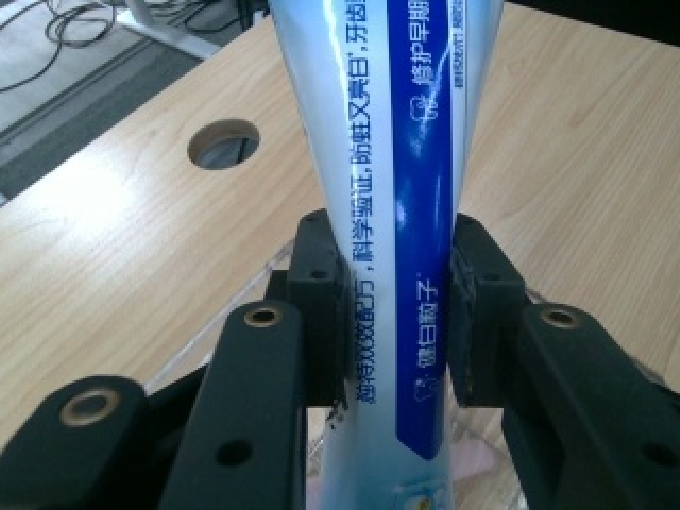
What's the camera's distance to point (60, 256)?
Answer: 272 mm
What's the z-distance of point (402, 115) from the camera?
Answer: 85 mm
Point (379, 264) and point (610, 96): which is further from the camera?
Answer: point (610, 96)
How far apart are point (94, 158) and point (610, 96) in real space, point to point?
Answer: 349 mm
